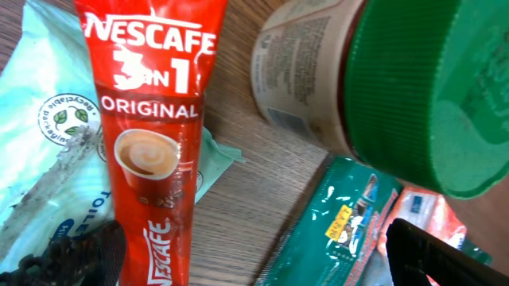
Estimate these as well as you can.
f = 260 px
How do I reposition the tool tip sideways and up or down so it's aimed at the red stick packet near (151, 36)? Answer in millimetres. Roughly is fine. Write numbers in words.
twenty-five millimetres left; sixty-eight millimetres up
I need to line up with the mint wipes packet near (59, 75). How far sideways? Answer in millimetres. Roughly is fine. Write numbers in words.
sixty-five millimetres left
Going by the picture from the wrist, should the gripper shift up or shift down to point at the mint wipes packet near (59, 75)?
up
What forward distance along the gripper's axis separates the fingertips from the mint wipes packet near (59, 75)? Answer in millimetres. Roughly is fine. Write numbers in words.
sixteen millimetres
